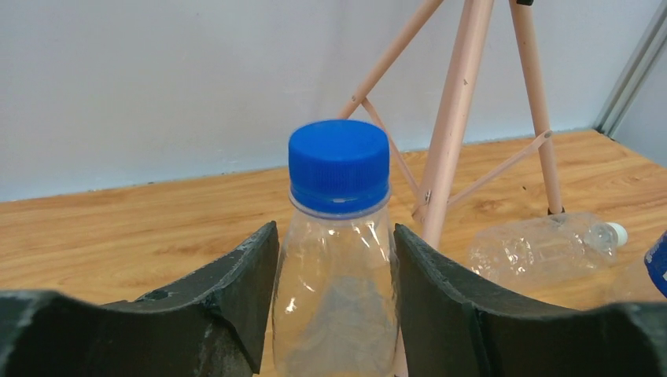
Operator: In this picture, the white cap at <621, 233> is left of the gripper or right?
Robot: right
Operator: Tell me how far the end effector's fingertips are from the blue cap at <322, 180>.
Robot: approx. 1.8 inches
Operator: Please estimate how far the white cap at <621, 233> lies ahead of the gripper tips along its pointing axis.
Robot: approx. 4.7 inches
